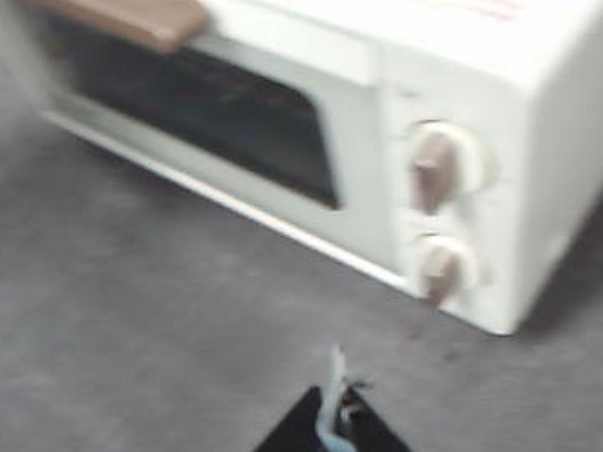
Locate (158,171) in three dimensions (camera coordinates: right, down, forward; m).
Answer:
(-0.093, -0.035, 0.494)

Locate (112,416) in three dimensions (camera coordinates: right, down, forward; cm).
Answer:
(-10.7, 10.8, 42.5)

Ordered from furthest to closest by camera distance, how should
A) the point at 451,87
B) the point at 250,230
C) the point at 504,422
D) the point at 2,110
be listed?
the point at 2,110
the point at 250,230
the point at 504,422
the point at 451,87

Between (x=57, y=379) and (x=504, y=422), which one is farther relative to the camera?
(x=57, y=379)

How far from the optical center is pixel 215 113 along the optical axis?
40.7cm

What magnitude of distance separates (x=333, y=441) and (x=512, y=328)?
28.9 cm

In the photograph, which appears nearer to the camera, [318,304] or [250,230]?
[318,304]

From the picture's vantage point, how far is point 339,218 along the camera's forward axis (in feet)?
1.30

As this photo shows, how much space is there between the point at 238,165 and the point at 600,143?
7.66 inches

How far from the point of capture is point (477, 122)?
0.27 m

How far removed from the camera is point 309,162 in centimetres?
37.6

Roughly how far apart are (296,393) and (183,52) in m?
0.19

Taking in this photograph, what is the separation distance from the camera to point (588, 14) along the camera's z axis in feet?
0.85

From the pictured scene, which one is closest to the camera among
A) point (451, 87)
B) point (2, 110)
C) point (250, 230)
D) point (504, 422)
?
point (451, 87)

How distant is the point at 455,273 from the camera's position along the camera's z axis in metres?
0.35

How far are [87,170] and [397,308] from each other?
25.3 cm

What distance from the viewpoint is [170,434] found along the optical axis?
411mm

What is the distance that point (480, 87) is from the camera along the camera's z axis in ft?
0.84

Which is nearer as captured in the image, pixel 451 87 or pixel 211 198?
pixel 451 87

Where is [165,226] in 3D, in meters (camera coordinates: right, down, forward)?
(-0.090, 0.001, 0.501)

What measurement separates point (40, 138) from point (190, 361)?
238mm

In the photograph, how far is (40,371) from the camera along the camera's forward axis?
451 mm
